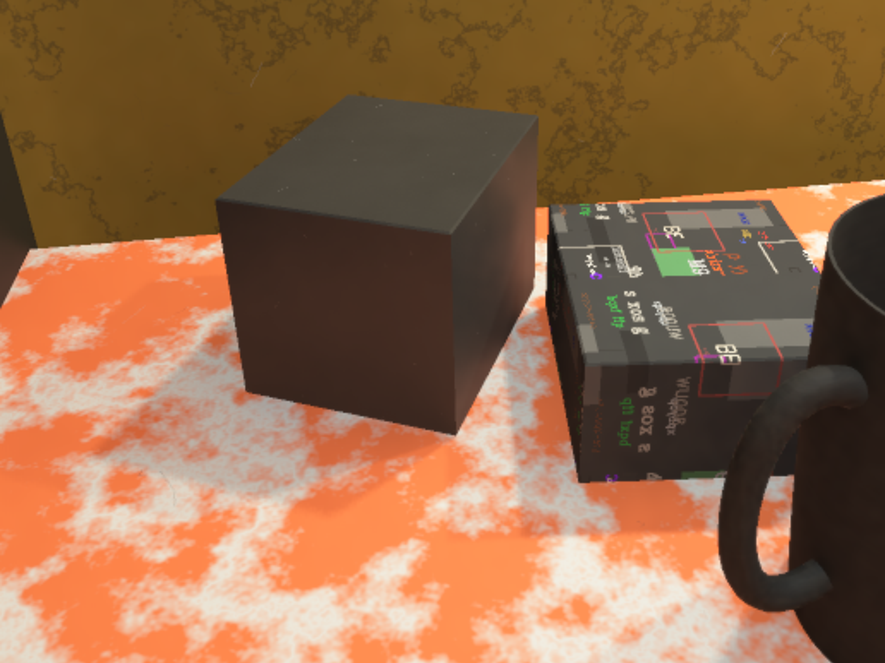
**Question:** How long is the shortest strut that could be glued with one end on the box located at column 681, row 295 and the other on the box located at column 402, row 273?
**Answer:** Approximately 0.9 cm.

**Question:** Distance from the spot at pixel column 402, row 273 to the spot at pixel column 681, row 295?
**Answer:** Approximately 10.4 cm.

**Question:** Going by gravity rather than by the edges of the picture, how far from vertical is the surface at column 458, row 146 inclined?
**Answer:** Approximately 90 degrees.

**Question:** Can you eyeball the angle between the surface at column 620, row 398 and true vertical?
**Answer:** Approximately 0 degrees.

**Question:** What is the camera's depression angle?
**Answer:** Approximately 34 degrees.

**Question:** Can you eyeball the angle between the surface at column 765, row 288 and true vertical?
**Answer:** Approximately 90 degrees.

